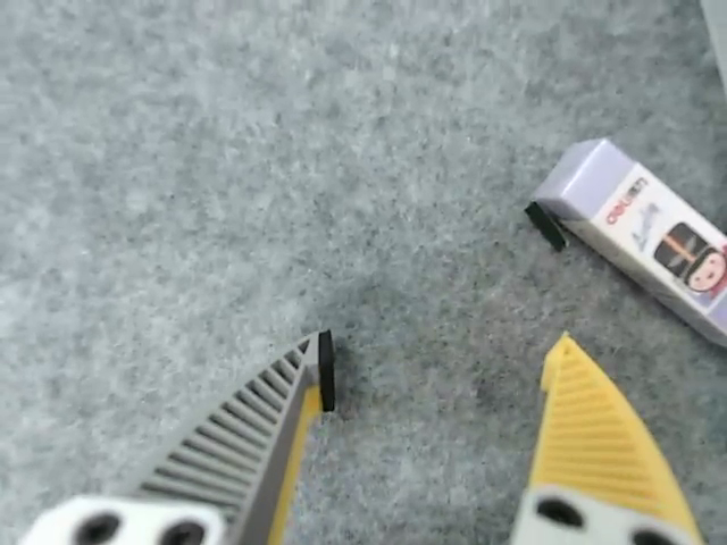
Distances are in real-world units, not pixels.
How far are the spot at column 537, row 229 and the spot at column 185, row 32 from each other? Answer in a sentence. I'd say 9.0 centimeters.
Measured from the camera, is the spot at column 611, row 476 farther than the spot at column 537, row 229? no
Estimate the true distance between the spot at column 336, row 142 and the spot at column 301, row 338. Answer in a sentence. The distance is about 4.6 centimeters.
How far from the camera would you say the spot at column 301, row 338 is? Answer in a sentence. I'd say 11.9 centimeters.
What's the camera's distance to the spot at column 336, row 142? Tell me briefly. 11.6 centimeters.
